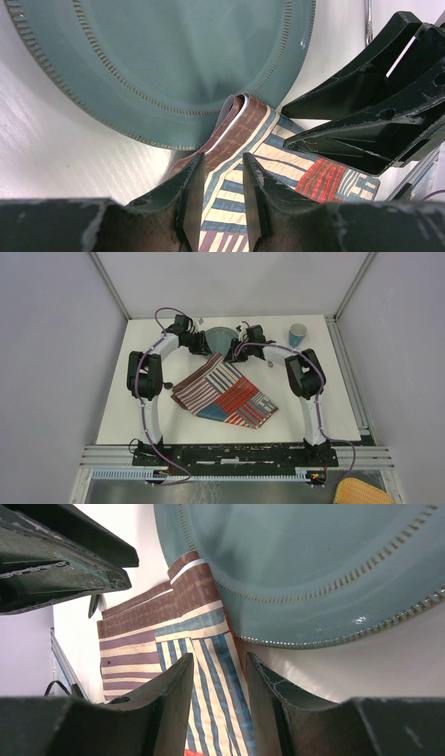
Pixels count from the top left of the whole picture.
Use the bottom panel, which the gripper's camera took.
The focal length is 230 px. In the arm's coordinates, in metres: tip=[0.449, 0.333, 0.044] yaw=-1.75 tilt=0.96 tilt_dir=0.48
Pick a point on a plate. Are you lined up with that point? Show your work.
Plate: at (315, 568)
Going straight down, the gripper lands at: (223, 655)
Offset right in the picture ≈ 0.051 m
Offset up in the picture ≈ 0.055 m
Picture right, in the arm's axes = (cos(yaw), sin(yaw)) = (cos(-1.75), sin(-1.75)) = (-0.178, -0.984)
Picture up, in the arm's axes = (-sin(yaw), cos(yaw)) = (0.984, -0.178)
Move = offset right * picture right + offset up * picture up = 0.051 * (-0.178, -0.984) + 0.055 * (0.984, -0.178) = (0.045, -0.060) m
Goal = tip + move = (0.449, 0.333) + (0.045, -0.060) = (0.494, 0.273) m
Length of the move = sqrt(0.045^2 + (-0.060)^2) = 0.075 m
Lined up (within 0.02 m)? 0.075 >= 0.02, so no
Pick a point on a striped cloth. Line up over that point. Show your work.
Striped cloth: at (158, 635)
Going straight down, the gripper lands at: (223, 655)
Offset right in the picture ≈ -0.122 m
Offset up in the picture ≈ -0.008 m (measured in the arm's xy plane; from this camera angle, the point appears above the landing spot)
Picture right, in the arm's axes = (cos(yaw), sin(yaw)) = (cos(-1.75), sin(-1.75)) = (-0.178, -0.984)
Picture up, in the arm's axes = (-sin(yaw), cos(yaw)) = (0.984, -0.178)
Move = offset right * picture right + offset up * picture up = -0.122 * (-0.178, -0.984) + (-0.008) * (0.984, -0.178) = (0.014, 0.121) m
Goal = tip + move = (0.449, 0.333) + (0.014, 0.121) = (0.463, 0.454) m
Length of the move = sqrt(0.014^2 + 0.121^2) = 0.122 m
Lined up to begin with (within 0.02 m)? 0.122 >= 0.02, so no
